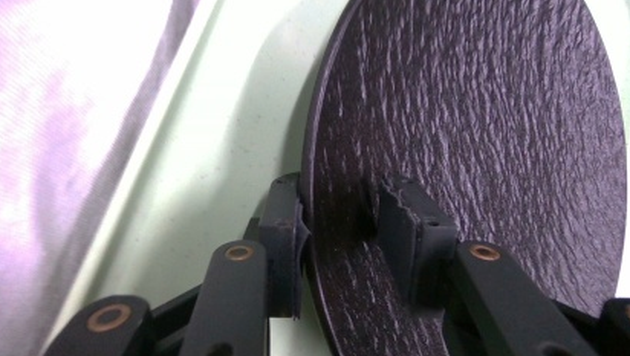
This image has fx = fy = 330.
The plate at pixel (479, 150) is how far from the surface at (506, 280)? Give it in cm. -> Approximately 8.6 cm.
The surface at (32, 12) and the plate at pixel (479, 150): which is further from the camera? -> The plate at pixel (479, 150).
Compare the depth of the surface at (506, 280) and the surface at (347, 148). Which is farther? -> The surface at (347, 148).
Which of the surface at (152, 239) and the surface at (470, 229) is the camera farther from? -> The surface at (470, 229).
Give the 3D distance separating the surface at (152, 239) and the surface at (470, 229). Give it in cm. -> Approximately 11.5 cm.
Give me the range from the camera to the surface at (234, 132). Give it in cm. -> Approximately 10.2 cm.
